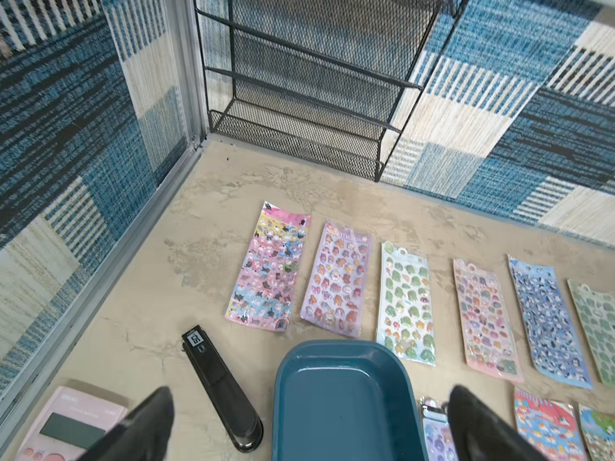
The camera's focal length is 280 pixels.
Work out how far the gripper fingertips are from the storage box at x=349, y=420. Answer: 31.4 cm.
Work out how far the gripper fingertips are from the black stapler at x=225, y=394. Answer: 24.3 cm.
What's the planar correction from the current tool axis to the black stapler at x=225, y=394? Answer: Left: 9.3 cm, then down: 18.2 cm.
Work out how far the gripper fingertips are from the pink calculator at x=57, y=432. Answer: 35.9 cm.
